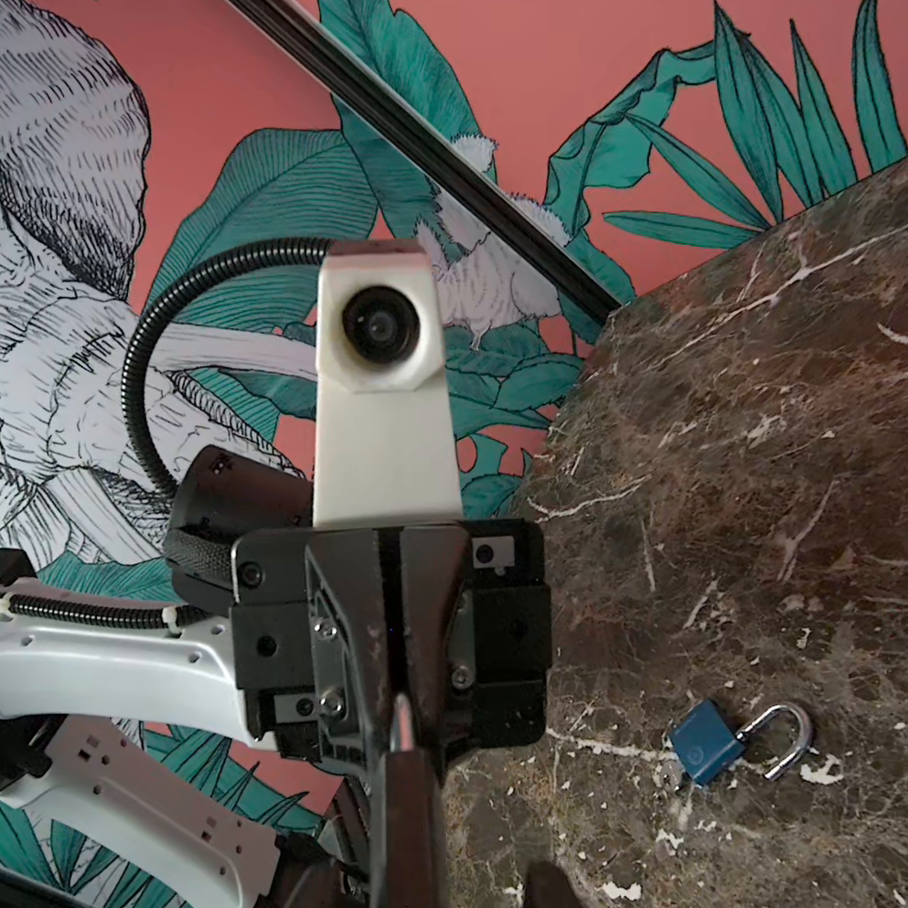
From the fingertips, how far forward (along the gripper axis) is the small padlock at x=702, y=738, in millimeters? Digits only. 212
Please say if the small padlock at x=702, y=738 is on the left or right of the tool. right
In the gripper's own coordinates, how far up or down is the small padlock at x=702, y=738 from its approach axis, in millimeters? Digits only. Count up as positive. -171
